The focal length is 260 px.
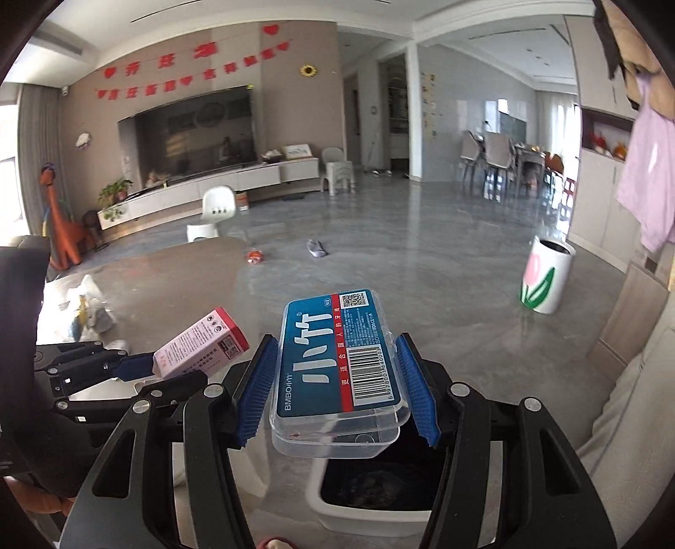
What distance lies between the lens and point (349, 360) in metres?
0.101

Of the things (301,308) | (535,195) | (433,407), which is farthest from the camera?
(535,195)

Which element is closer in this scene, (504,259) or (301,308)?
(301,308)

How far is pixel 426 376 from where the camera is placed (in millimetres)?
80

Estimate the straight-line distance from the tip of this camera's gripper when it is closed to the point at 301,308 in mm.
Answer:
29

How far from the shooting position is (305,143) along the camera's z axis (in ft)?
9.005

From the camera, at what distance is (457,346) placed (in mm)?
815

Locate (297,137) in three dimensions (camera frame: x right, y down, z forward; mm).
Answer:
(-458, -1647, 2677)

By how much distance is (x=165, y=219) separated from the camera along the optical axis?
2.443 meters

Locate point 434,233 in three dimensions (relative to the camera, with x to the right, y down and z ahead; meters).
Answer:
(0.694, -0.324, 1.730)

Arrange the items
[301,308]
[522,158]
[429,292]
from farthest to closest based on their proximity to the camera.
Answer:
[522,158] → [429,292] → [301,308]

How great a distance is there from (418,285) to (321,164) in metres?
2.242

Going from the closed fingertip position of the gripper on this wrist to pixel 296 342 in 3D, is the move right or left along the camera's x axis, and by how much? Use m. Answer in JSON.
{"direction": "left", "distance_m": 0.019}

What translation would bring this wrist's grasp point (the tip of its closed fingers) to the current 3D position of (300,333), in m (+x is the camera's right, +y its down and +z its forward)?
(-0.018, -0.011, -0.012)

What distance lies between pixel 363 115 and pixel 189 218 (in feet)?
11.547

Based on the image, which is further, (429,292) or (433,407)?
(429,292)

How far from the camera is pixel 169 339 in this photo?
318 mm

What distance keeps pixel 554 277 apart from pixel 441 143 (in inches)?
128.73

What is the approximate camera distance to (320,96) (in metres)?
2.522

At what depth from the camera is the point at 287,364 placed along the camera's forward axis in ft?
0.338

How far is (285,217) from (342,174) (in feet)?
3.325

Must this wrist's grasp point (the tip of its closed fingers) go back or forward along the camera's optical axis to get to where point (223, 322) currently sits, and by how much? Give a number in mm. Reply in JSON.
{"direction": "forward", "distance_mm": 35}

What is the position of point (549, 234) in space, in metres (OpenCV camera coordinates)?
(1.982, -0.416, 1.778)

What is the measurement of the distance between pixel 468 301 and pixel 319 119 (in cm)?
269.2

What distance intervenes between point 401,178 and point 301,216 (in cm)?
232.4

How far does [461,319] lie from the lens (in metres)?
0.933

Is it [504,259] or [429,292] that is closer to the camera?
[429,292]
